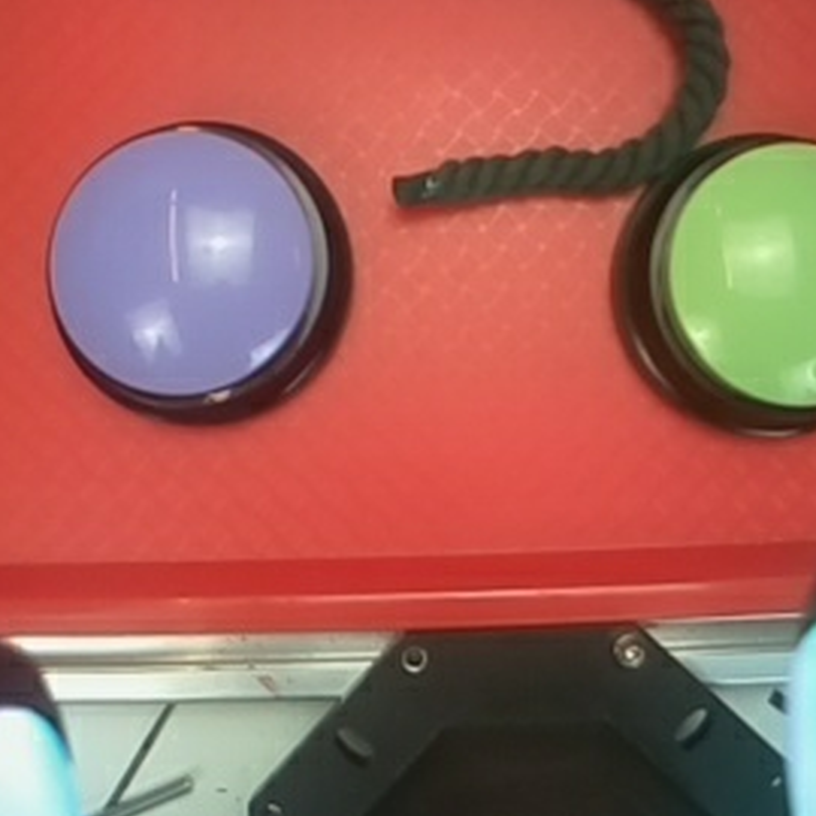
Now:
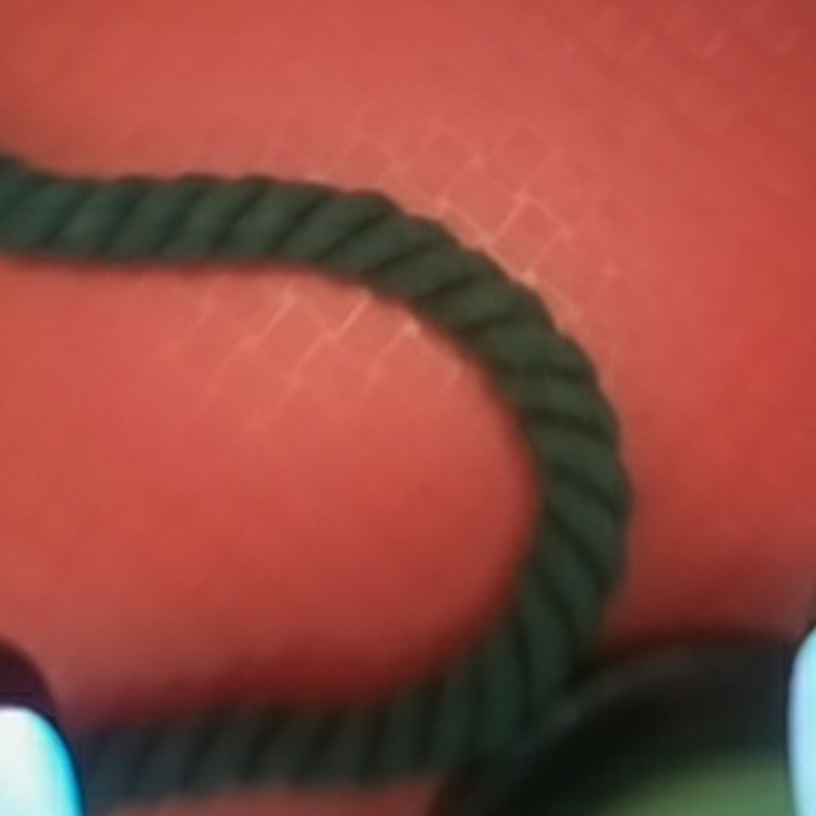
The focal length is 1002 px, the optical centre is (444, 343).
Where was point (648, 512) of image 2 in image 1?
[734, 89]
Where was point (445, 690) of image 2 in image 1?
[643, 145]
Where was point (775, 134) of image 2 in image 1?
out of view
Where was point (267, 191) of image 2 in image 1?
out of view
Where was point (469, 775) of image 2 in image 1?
[653, 183]
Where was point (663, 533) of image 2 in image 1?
[741, 100]
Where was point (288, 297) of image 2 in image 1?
out of view
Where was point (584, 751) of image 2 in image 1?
[710, 153]
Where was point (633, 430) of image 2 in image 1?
[728, 52]
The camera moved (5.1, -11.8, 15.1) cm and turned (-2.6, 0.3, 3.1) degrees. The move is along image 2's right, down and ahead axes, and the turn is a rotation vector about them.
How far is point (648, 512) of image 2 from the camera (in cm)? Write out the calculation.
Same point in image 1: (734, 89)
Lens distortion: small
Without the rotation = (734, 89) rotated by (2.6, -0.3, -3.1) degrees = (717, 25)
Shift in y = 25 - 512 = -487 px
Pixels from centre = 25 - 343 = -318 px
Depth = (focal length * move down - pixels from centre * move ahead) / shift = (1002 * (-11.8) - (-318) * 15.1) / (-487) = (-11823.6 - (-4801.8)) / (-487) = -7021.8 / (-487) = 14.4 cm
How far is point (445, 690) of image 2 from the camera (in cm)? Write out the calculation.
Same point in image 1: (643, 145)
Lens distortion: small
Without the rotation = (643, 145) rotated by (2.6, -0.3, -3.1) degrees = (627, 87)
Shift in y = 87 - 690 = -603 px
Pixels from centre = 87 - 343 = -256 px
Depth = (focal length * move down - pixels from centre * move ahead) / shift = (1002 * (-11.8) - (-256) * 15.1) / (-603) = (-11823.6 - (-3865.6)) / (-603) = -7958 / (-603) = 13.2 cm
